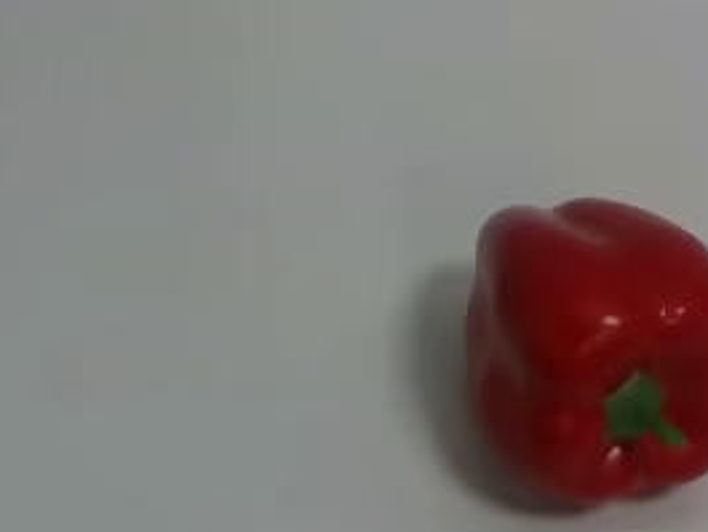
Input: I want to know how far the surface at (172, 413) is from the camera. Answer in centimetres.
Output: 47.6
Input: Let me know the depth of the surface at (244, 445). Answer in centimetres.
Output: 46.8
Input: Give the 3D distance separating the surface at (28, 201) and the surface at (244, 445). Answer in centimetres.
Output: 12.4
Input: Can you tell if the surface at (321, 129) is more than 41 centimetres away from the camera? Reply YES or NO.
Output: YES.
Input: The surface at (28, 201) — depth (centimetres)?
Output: 53.4
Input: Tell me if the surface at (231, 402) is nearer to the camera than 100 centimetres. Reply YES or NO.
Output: YES.
